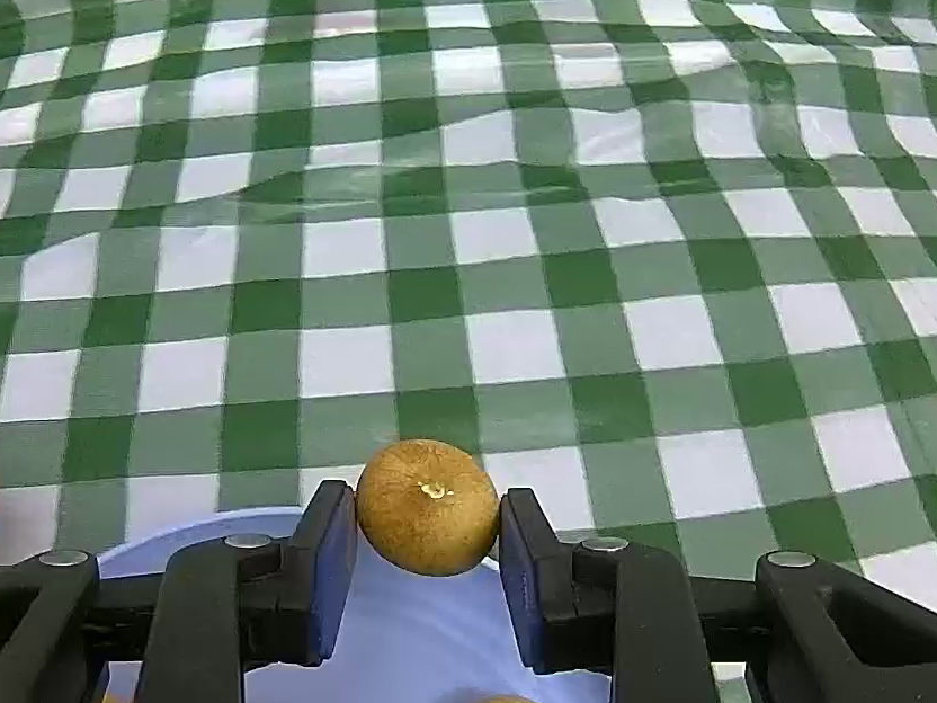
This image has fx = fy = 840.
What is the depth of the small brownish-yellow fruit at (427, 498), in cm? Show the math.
True span ≈ 2.4 cm
Opposite edges: (427, 439), (427, 576)
Apparent span = 576 - 439 = 137 px
Distance from the camera = focal length * true span / apparent span = 840 * 2.4 / 137 = 14.7 cm
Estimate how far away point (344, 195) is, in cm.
36.7
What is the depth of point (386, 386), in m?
0.30
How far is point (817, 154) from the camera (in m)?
0.39
